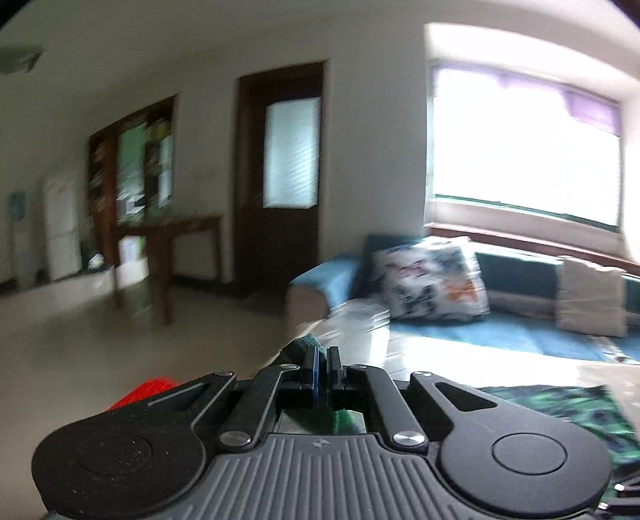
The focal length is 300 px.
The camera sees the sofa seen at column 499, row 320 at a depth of 1.59 metres.
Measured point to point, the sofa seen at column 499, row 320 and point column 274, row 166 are 2.32 metres apart.
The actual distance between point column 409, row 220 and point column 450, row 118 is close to 1.31 metres.
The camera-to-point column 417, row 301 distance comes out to 1.58 metres.
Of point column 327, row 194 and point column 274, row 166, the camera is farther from point column 274, row 166.
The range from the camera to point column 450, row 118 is 2.37 metres.
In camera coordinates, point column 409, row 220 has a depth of 2.06 metres.
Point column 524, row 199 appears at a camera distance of 2.29 metres.
